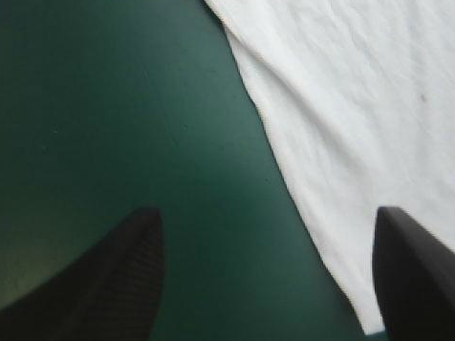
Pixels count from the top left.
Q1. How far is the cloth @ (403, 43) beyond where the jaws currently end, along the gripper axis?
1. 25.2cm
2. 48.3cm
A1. 1. 25.2cm

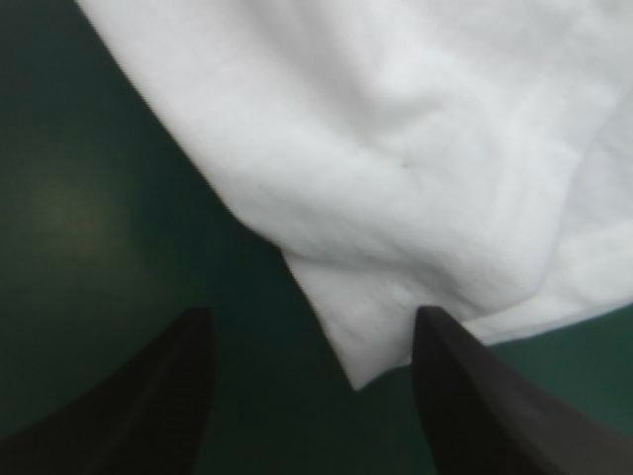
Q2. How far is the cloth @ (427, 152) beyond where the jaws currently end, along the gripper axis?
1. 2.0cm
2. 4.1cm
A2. 1. 2.0cm

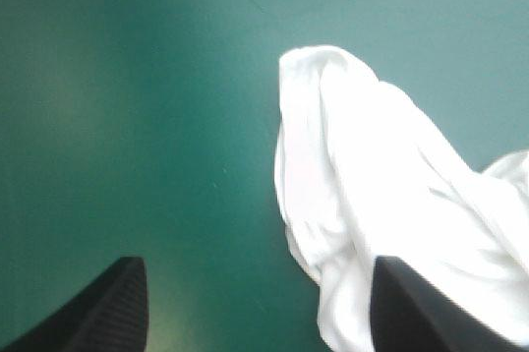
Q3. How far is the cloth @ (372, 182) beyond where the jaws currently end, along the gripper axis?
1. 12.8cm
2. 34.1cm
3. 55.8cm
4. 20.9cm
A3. 4. 20.9cm

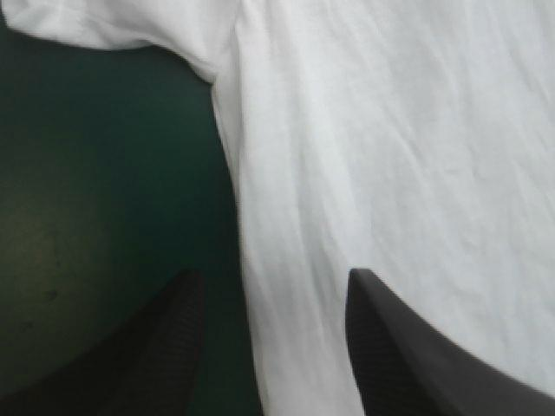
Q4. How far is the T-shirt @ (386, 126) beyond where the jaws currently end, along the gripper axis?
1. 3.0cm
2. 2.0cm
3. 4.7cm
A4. 3. 4.7cm

